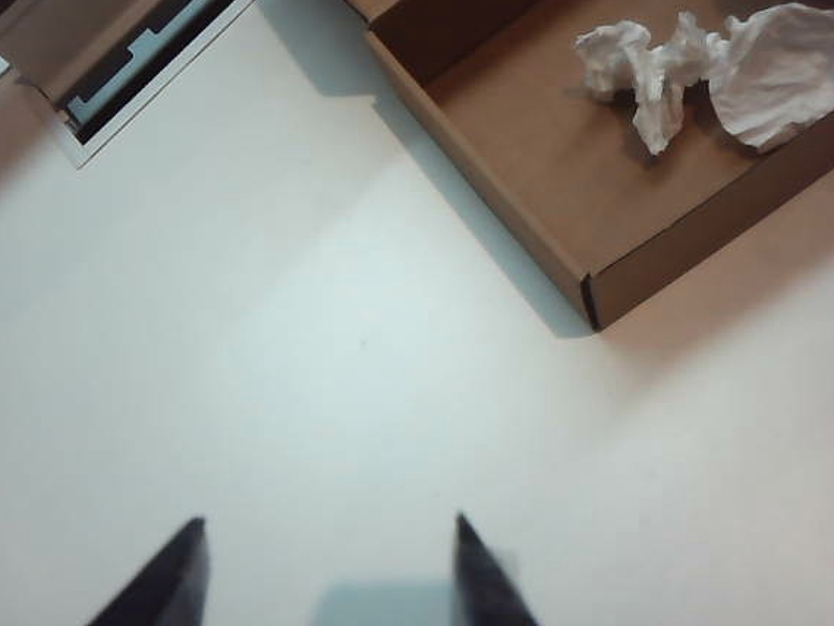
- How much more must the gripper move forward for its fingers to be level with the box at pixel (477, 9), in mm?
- 333 millimeters
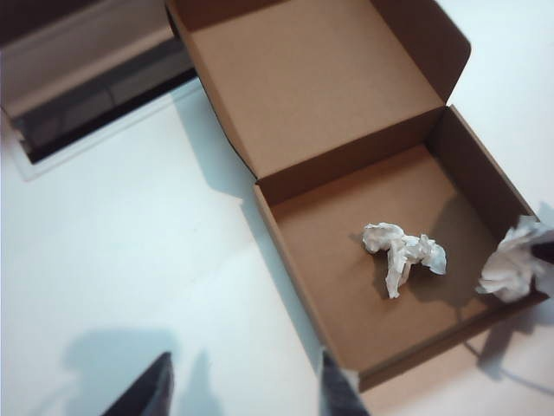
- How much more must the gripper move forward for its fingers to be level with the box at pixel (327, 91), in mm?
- 320 millimeters
